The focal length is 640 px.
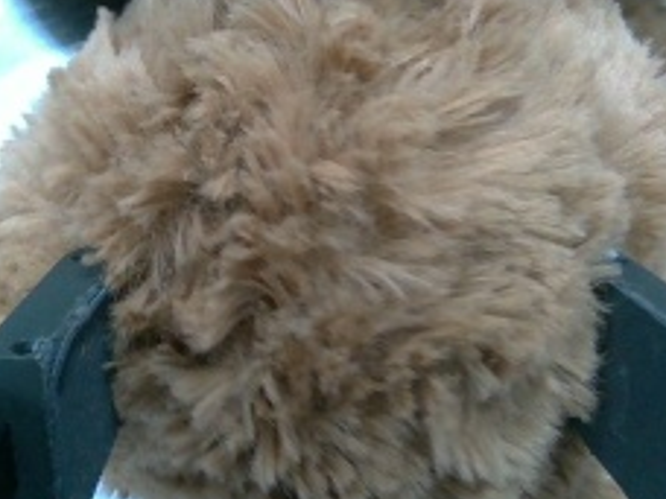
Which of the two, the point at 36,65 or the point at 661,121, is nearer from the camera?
the point at 661,121

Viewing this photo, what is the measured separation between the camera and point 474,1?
0.284ft

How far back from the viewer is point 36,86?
10.61 inches

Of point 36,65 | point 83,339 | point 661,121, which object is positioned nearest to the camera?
point 83,339

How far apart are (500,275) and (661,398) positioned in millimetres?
23

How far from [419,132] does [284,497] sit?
5.0 cm

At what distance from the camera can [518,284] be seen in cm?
7.9

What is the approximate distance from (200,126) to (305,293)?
0.99 inches

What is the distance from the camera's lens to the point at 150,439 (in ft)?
0.274

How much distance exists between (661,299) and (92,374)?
72 millimetres

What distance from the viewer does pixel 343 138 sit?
79 mm

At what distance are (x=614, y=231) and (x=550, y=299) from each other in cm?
1.4

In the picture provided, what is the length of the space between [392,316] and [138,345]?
3.4cm

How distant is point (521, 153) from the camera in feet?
0.266

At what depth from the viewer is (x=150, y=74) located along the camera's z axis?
8.4cm

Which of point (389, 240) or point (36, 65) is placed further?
point (36, 65)

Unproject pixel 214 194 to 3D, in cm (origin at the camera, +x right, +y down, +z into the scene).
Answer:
(-1.5, -0.7, 7.8)

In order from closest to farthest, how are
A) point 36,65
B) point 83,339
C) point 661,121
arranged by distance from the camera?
point 83,339, point 661,121, point 36,65

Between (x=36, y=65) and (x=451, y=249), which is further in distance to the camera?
(x=36, y=65)

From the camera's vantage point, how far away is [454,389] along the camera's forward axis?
79mm

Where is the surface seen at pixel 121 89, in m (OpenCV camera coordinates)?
(-0.029, -0.022, 0.083)

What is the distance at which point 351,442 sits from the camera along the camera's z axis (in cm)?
7.9

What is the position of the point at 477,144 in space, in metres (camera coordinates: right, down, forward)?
(0.018, -0.013, 0.081)
